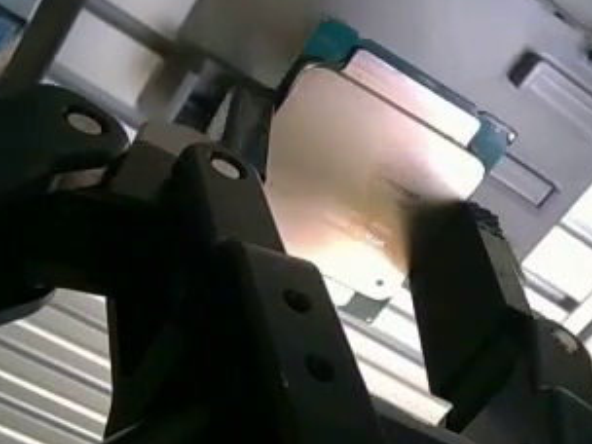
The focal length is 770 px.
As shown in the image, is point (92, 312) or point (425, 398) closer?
point (92, 312)

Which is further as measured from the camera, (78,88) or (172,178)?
(78,88)

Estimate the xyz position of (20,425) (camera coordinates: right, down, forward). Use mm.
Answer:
(-166, 123, 474)

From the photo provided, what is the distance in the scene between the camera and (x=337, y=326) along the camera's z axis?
8.6 centimetres

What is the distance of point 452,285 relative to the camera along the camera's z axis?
5.30 inches

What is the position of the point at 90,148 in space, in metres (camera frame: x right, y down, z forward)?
(-0.028, -0.010, 0.105)

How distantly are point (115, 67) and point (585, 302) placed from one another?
0.956ft

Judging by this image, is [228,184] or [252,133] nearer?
[228,184]

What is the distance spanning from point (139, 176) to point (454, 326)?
5.8 cm

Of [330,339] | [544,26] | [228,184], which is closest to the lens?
[330,339]

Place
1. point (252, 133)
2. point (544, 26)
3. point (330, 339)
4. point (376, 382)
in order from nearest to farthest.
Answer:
point (330, 339)
point (252, 133)
point (544, 26)
point (376, 382)

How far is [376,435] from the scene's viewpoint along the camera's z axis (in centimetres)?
7.4

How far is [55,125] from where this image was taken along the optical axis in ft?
0.339

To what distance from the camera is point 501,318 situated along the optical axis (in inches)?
4.69

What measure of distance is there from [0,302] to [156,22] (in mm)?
281

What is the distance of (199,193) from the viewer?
4.08 inches

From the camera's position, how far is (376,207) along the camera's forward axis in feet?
0.489

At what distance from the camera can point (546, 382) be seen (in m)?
0.102

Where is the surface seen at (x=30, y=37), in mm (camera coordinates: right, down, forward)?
(-117, -81, 343)

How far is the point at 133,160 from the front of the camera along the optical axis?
0.113 metres

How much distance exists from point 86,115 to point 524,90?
11.39 inches

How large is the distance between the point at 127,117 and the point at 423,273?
261 mm
